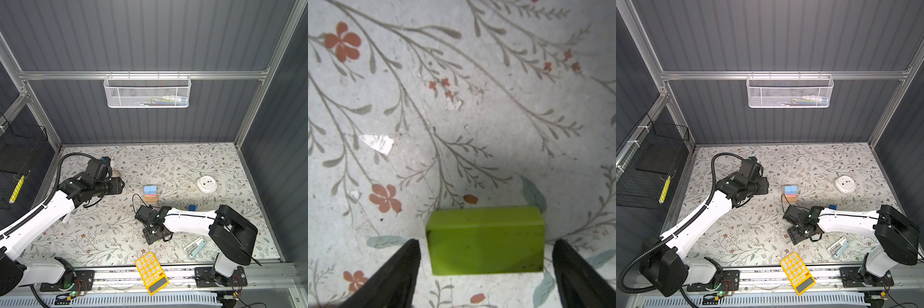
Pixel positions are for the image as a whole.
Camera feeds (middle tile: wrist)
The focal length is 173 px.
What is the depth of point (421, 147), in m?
0.091
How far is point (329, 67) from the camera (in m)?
0.081
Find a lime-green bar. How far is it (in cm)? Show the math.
Position in the image: (485, 240)
Edges: (427, 243), (545, 238)
Apparent size = sqrt((545 - 427)**2 + (243 - 238)**2) = 118 px
Physical size ~ 5.9 cm
Distance from the camera = focal length * physical size / apparent size = 173 * 5.9 / 118 = 8.7 cm
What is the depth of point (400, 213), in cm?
10.1
